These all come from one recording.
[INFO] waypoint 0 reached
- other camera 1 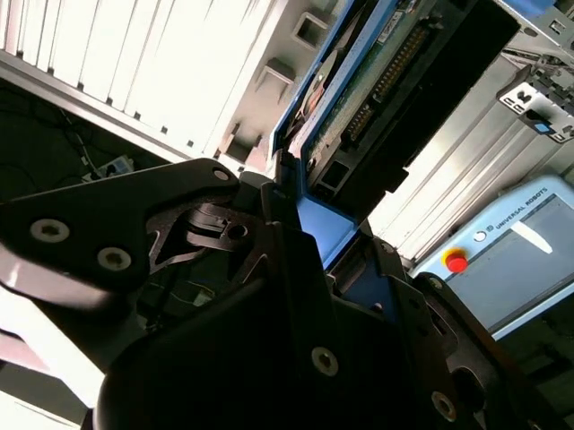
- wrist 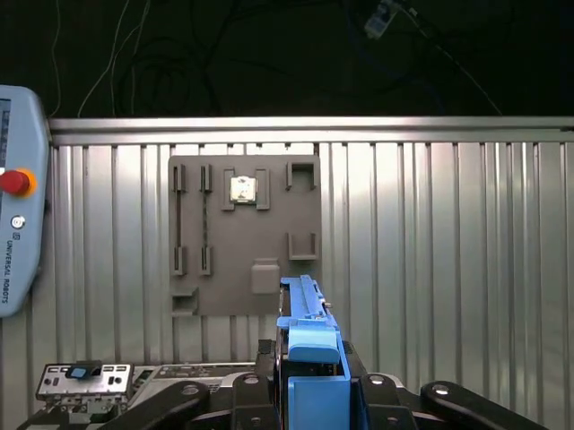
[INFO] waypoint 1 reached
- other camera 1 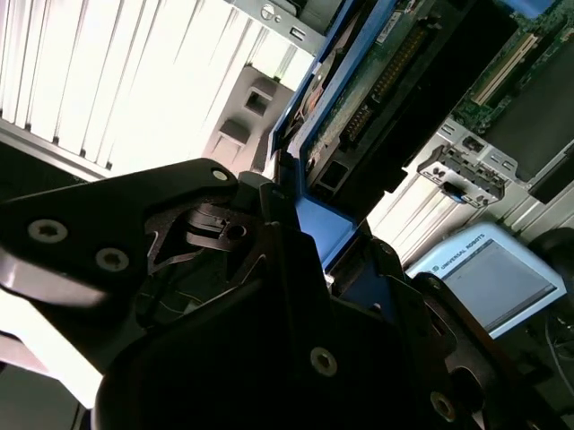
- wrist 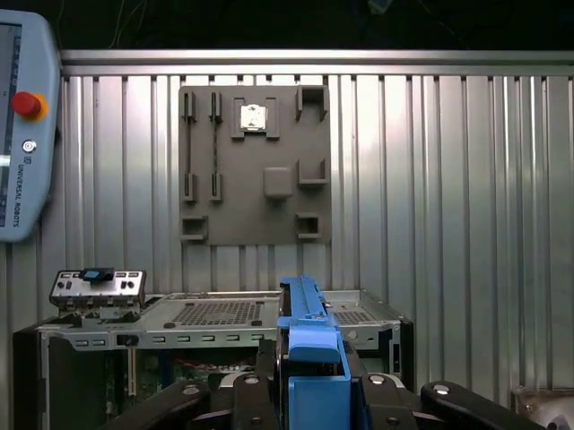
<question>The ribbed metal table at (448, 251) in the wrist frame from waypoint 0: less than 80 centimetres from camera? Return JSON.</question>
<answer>{"estimate": true}</answer>
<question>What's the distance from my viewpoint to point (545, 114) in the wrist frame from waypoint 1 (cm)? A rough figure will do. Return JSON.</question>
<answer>{"estimate_cm": 51}</answer>
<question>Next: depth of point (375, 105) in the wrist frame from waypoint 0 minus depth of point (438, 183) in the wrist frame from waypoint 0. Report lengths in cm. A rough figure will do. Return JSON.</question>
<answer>{"estimate_cm": 85}</answer>
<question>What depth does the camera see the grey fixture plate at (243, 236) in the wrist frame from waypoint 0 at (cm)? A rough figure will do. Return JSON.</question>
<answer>{"estimate_cm": 48}</answer>
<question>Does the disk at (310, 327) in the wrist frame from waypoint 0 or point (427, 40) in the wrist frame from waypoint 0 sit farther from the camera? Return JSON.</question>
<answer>{"estimate": "point (427, 40) in the wrist frame from waypoint 0"}</answer>
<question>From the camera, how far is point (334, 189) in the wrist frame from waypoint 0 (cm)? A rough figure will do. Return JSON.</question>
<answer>{"estimate_cm": 50}</answer>
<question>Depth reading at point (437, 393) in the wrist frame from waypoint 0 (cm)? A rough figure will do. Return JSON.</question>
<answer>{"estimate_cm": 10}</answer>
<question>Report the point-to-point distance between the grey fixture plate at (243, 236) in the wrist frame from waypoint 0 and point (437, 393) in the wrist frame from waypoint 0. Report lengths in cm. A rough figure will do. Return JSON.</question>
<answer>{"estimate_cm": 40}</answer>
